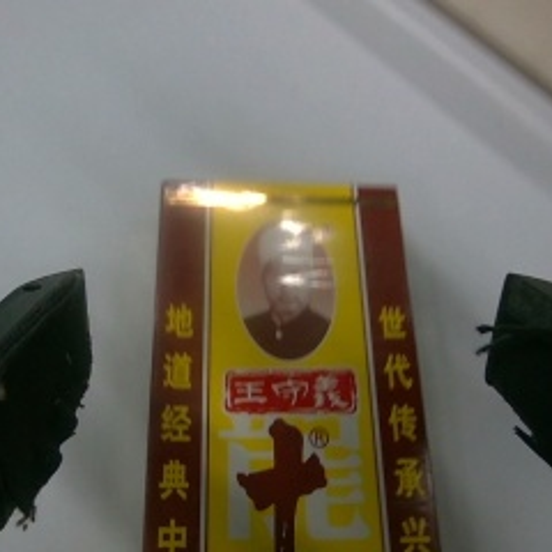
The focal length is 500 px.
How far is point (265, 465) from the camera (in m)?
0.100
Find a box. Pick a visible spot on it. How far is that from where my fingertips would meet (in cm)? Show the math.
Where the fingertips would meet: at (277, 304), depth ~ 11.2 cm
Box: at (288, 445), depth ~ 10.2 cm
Forward = object depth - fingertip depth = 10.2 - 11.2 = -1.0 cm
Right of the fingertips ~ 0.1 cm
Down from the fingertips ~ 2.8 cm
Straight-line distance = sqrt(forward**2 + right**2 + down**2) = sqrt((-1.0)**2 + 0.1**2 + 2.8**2) = 3.0 cm
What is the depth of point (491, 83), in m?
0.167
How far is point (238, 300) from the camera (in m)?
0.111
